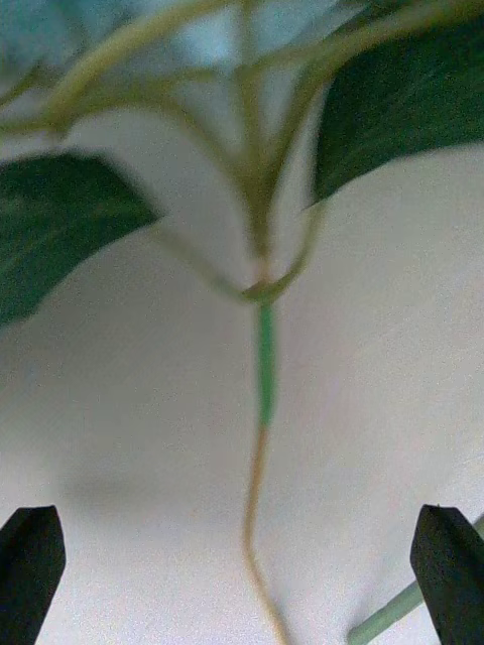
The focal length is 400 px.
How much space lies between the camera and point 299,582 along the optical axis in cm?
14.1

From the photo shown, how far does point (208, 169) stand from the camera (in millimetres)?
85

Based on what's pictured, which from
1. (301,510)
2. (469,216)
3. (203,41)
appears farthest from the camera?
(301,510)

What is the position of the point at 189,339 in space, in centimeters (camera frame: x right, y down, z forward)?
(-1.3, 0.4, 9.9)

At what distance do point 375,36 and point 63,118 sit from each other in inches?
2.53

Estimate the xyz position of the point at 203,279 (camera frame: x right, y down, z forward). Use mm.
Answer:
(-9, -10, 94)

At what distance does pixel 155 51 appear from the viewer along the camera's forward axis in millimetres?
75

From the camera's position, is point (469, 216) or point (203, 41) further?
point (469, 216)

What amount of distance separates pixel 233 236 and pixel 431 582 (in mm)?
96

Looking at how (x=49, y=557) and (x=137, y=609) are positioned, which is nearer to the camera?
(x=49, y=557)

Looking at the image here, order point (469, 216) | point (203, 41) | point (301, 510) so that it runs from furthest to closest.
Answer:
1. point (301, 510)
2. point (469, 216)
3. point (203, 41)

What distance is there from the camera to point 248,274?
0.311 ft

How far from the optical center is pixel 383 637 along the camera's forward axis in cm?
16.3

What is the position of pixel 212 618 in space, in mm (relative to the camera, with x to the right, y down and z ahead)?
(-10, 107, 141)

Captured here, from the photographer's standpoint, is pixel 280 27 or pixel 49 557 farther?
pixel 49 557

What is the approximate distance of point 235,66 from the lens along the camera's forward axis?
7.8 cm

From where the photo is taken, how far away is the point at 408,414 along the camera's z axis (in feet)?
0.39

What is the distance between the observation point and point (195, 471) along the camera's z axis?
0.376ft

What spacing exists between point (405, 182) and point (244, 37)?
0.05m

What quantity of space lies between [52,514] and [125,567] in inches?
1.46

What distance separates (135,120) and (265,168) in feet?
0.09

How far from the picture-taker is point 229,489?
0.391ft

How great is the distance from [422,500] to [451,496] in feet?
0.04
